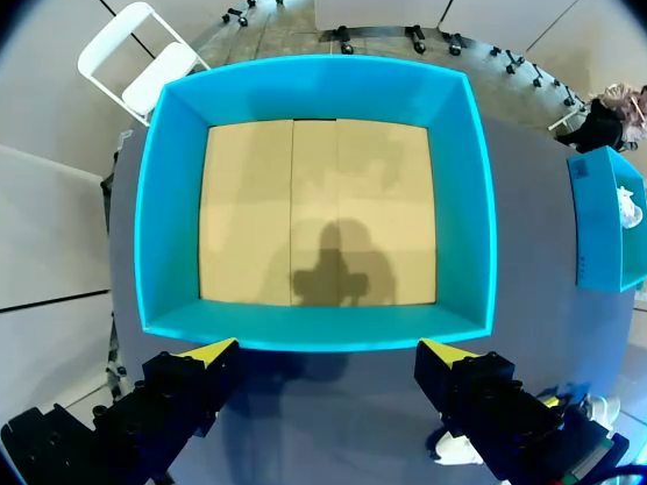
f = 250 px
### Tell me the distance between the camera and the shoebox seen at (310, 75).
9.5 inches

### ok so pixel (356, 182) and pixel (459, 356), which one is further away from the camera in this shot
Pixel (356, 182)

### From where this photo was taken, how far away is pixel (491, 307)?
7.8 inches

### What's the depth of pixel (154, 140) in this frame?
8.6 inches

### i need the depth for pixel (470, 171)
9.1 inches

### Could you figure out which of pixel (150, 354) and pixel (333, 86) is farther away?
Pixel (150, 354)

